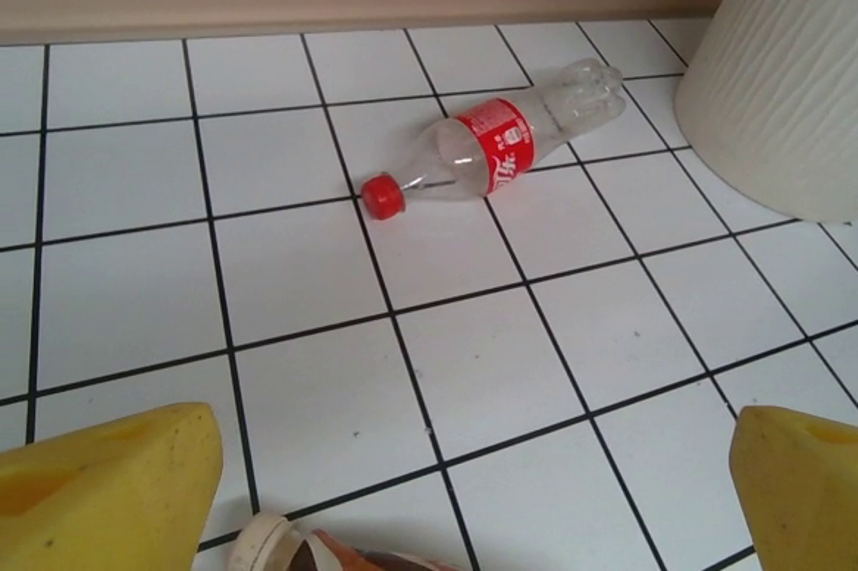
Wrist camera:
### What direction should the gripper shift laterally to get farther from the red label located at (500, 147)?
left

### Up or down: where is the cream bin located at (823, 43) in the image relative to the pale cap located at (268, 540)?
up

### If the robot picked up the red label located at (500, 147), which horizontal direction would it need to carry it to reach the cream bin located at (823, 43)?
right

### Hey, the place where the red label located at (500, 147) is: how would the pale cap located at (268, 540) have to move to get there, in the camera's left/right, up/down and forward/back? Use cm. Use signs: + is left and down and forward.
-11.5, -20.0, 15.9

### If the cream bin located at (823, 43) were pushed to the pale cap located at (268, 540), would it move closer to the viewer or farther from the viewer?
closer

